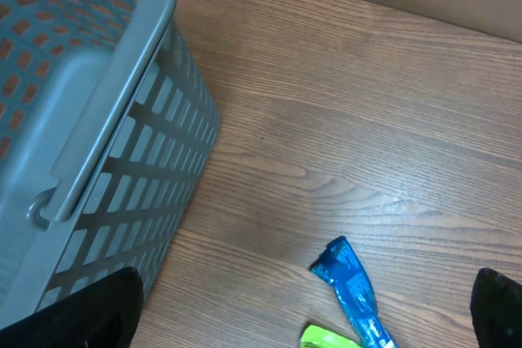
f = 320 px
To reach the grey basket located at (105, 117), the hand has to go left.
The straight-line distance between the gripper tips and the teal packet located at (337, 267) is thirty centimetres.
According to the wrist camera, the grey basket located at (105, 117) sits relative to the claw's center line at three centimetres up.
The forward offset of the grey basket located at (105, 117) from the gripper's fingertips along the gripper's pointing direction is eight centimetres.
